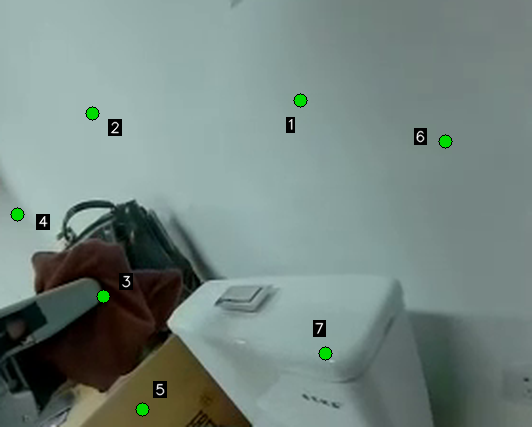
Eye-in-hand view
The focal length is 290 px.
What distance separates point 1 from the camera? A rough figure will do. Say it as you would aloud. thirty-five centimetres
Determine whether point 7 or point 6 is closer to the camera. point 7
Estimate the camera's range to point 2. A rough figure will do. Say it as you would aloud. sixty-five centimetres
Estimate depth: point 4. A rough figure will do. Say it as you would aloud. two hundred eighty-three centimetres
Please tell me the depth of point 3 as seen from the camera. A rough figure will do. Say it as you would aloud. twenty-two centimetres
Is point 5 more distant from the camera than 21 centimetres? yes
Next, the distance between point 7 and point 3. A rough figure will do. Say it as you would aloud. nineteen centimetres
